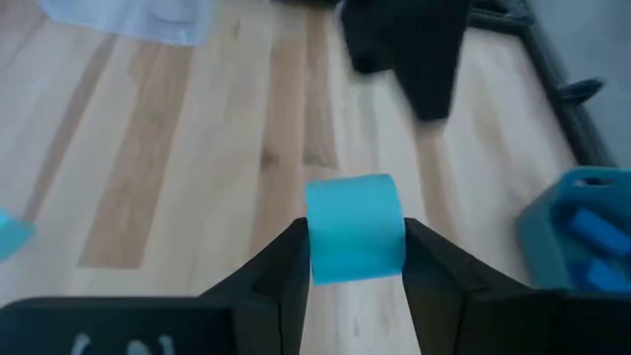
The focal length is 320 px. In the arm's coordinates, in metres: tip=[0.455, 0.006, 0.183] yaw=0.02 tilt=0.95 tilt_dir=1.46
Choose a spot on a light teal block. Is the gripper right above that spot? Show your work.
Light teal block: at (355, 229)
Spot straight below the gripper: (352, 232)
Offset right in the picture ~ -0.002 m
Offset up in the picture ~ -0.003 m
Picture right, in the arm's axes = (cos(yaw), sin(yaw)) = (cos(0.02), sin(0.02)) = (1.000, 0.020)
Picture up, in the arm's axes = (-sin(yaw), cos(yaw)) = (-0.020, 1.000)
Move = offset right * picture right + offset up * picture up = -0.002 * (1.000, 0.020) + (-0.003) * (-0.020, 1.000) = (-0.002, -0.003) m
New position = tip + move = (0.455, 0.006) + (-0.002, -0.003) = (0.453, 0.003) m
Length of the move = sqrt((-0.002)**2 + (-0.003)**2) = 0.004 m
Lined up (within 0.02 m)? 0.004 < 0.02, so yes
